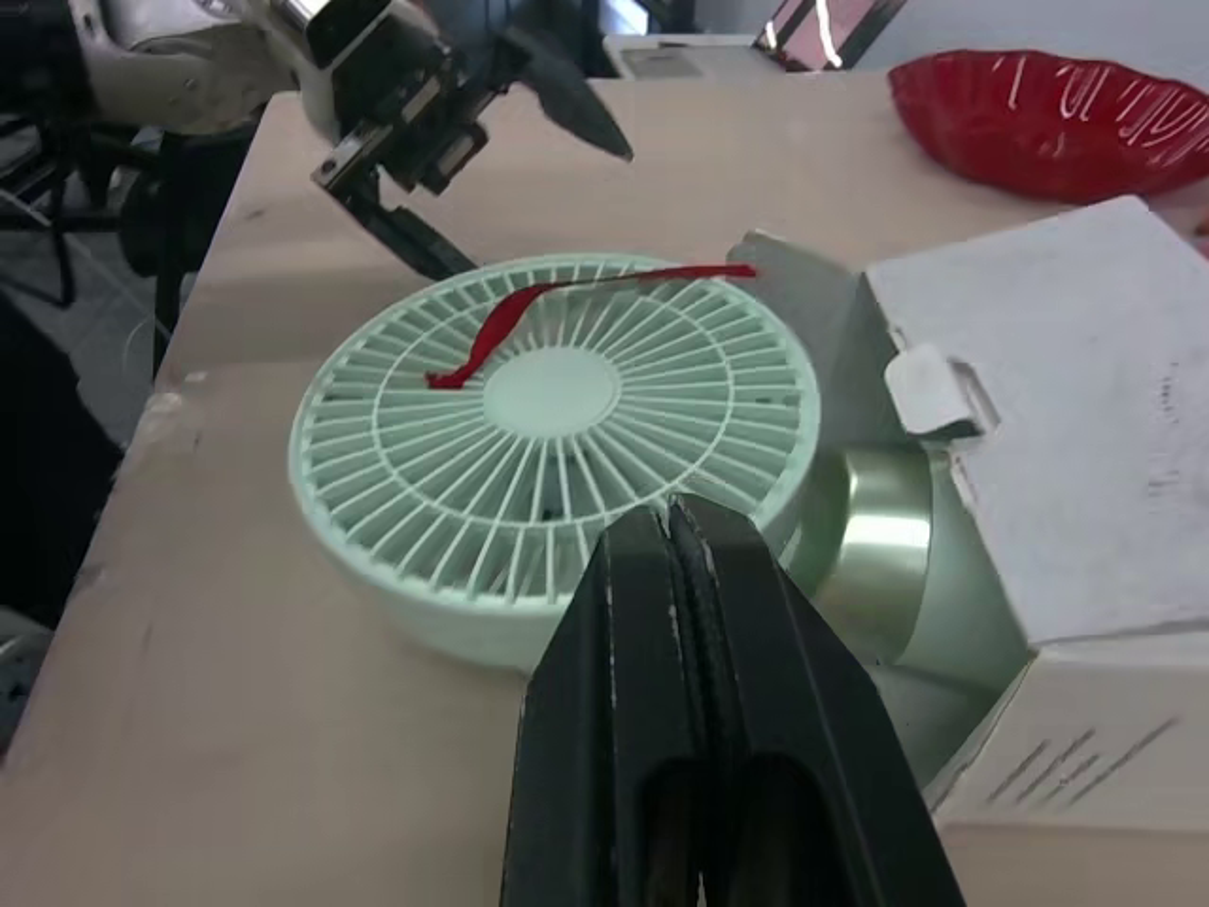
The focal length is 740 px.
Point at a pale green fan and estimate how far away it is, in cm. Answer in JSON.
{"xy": [546, 407], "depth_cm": 18.3}
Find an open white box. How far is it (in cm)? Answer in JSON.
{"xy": [1058, 435], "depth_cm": 14.8}
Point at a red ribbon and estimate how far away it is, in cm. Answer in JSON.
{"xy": [499, 325], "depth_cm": 21.3}
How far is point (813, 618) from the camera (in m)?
0.068
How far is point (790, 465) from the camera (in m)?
0.162
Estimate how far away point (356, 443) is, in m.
0.184
